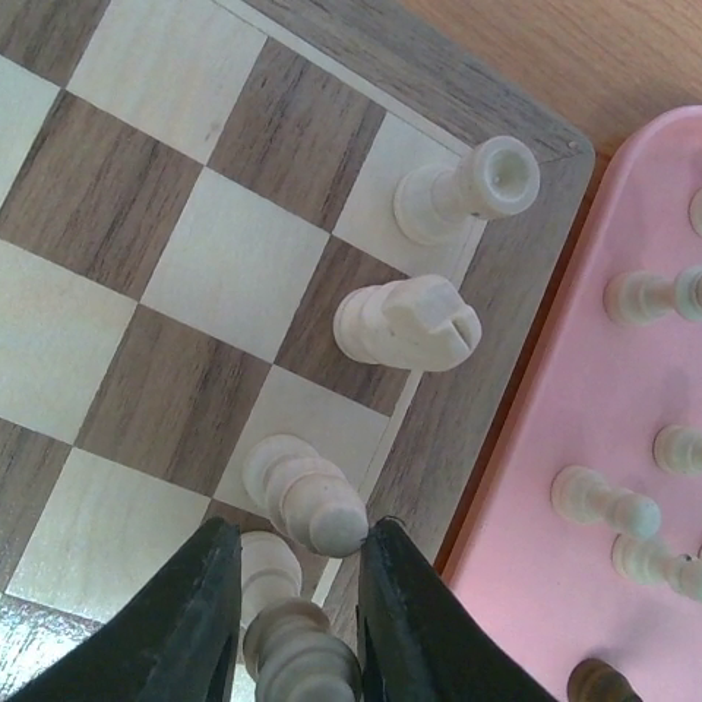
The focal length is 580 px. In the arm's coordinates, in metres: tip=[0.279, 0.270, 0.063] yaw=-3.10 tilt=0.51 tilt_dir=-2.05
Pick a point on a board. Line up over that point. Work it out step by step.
Board: pixel (113, 211)
Going straight down, the gripper lands at: (306, 553)
Error right in the image: about -0.033 m
Error up in the image: about 0.060 m
Image right, in the arm's axes = (cos(yaw), sin(yaw)) = (cos(-3.10), sin(-3.10)) = (-0.999, -0.042)
Image up, in the arm's axes = (-sin(yaw), cos(yaw)) = (0.042, -0.999)
Move = error right * image right + error up * image up = -0.033 * (-0.999, -0.042) + 0.060 * (0.042, -0.999) = (0.035, -0.059) m
Target = tip + move = (0.279, 0.270) + (0.035, -0.059) = (0.314, 0.211) m
Length of the move = sqrt(0.035^2 + (-0.059)^2) = 0.069 m
Lined up already (within 0.02 m)? 0.069 >= 0.02, so no
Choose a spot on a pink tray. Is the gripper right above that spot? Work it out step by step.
Pink tray: pixel (603, 386)
Going straight down, the gripper lands at: (306, 553)
Error right in the image: about 0.106 m
Error up in the image: about 0.023 m
Image right, in the arm's axes = (cos(yaw), sin(yaw)) = (cos(-3.10), sin(-3.10)) = (-0.999, -0.042)
Image up, in the arm's axes = (-sin(yaw), cos(yaw)) = (0.042, -0.999)
Move = error right * image right + error up * image up = 0.106 * (-0.999, -0.042) + 0.023 * (0.042, -0.999) = (-0.105, -0.027) m
Target = tip + move = (0.279, 0.270) + (-0.105, -0.027) = (0.174, 0.243) m
Length of the move = sqrt((-0.105)^2 + (-0.027)^2) = 0.108 m
Lined up (within 0.02 m)? 0.108 >= 0.02, so no
